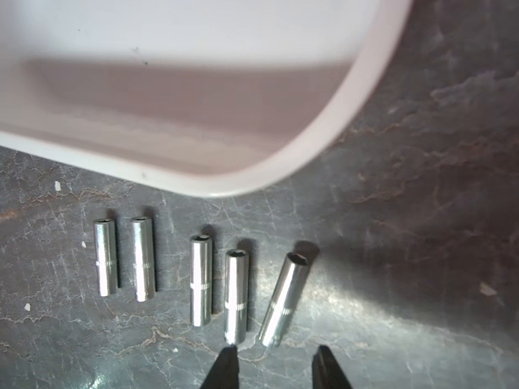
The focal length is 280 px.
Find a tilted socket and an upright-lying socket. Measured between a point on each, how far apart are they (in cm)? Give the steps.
Tilted socket: pixel (285, 299), depth ≈ 13.6 cm
Upright-lying socket: pixel (235, 297), depth ≈ 14.6 cm
Offset across the image ≈ 2.5 cm
Depth offset = 14.6 − 13.6 = 1.0 cm
Total distance = √(offset across the image² + depth offset²) = √(2.5² + 1.0²) = 2.7 cm
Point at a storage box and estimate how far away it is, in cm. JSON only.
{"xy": [353, 101], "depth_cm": 5.9}
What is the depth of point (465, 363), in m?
0.12
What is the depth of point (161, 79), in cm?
15.0
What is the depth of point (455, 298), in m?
0.12
